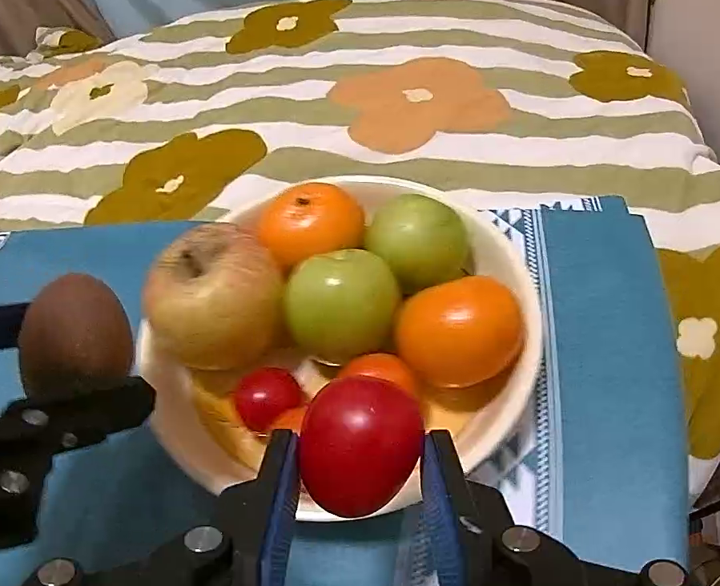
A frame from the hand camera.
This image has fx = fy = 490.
Ranking the point at (478, 377) and the point at (185, 76) by distance from the camera, which comes out farther? Answer in JSON.

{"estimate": "point at (185, 76)"}

Looking at this photo, is the point at (621, 543) or the point at (85, 317) farther from where the picture was taken? Answer in JSON.

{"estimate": "point at (621, 543)"}

What distance is the point at (235, 145) from the camera at, in inches? Answer in JSON.

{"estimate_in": 28.1}

Tell me: the point at (682, 414) or the point at (718, 468), which is nearer the camera? Answer in JSON.

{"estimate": "point at (682, 414)"}

If I drew a straight line from the point at (235, 145) to the point at (718, 468), how long would it be, in inches? Answer in JSON.

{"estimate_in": 35.8}

What distance separates the point at (185, 76) from the point at (682, 414), in inches? Answer in JSON.

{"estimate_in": 41.2}

